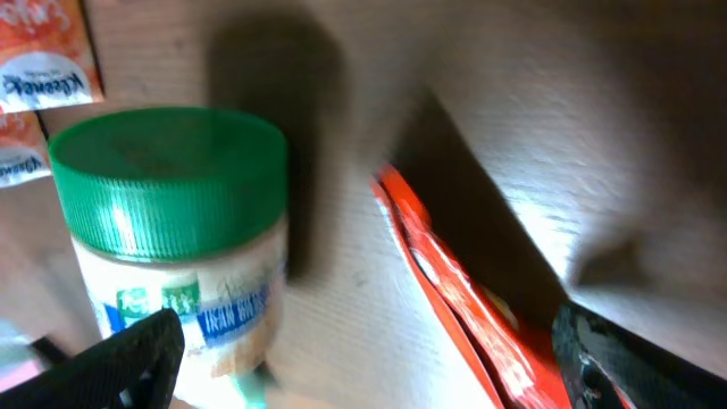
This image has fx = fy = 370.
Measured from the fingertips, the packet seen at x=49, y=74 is 0.19 meters away.
